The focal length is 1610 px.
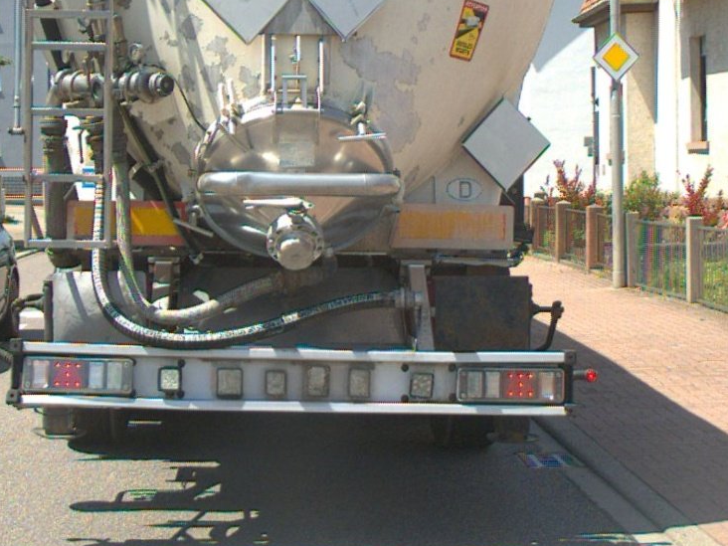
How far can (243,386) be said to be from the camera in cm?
656

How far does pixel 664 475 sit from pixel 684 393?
2.72 m

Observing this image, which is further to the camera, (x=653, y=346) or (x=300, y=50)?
(x=653, y=346)

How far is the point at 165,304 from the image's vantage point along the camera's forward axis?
6870mm

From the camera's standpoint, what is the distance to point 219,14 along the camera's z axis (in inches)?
258

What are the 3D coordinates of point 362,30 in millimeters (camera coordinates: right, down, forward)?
(-8, -931, 6439)

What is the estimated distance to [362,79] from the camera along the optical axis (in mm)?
6511

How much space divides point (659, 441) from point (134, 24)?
4218mm

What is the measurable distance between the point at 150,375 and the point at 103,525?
2.03 ft

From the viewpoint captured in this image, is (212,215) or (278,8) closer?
(278,8)

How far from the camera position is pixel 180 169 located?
6.99m

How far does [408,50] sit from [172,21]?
0.98 m

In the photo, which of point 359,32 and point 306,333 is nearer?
point 359,32

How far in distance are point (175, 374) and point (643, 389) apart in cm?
549

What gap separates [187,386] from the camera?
21.1ft

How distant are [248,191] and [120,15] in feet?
2.69

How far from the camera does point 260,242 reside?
7.09 meters

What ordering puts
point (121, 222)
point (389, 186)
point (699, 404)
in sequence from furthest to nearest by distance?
point (699, 404) → point (121, 222) → point (389, 186)

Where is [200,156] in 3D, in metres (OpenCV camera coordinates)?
(-0.70, -0.47, 6.81)

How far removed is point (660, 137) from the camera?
2986cm

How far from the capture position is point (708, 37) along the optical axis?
1044 inches

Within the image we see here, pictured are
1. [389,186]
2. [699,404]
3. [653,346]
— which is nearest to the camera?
[389,186]

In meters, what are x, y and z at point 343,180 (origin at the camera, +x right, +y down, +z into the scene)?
(-0.08, -0.34, 6.23)
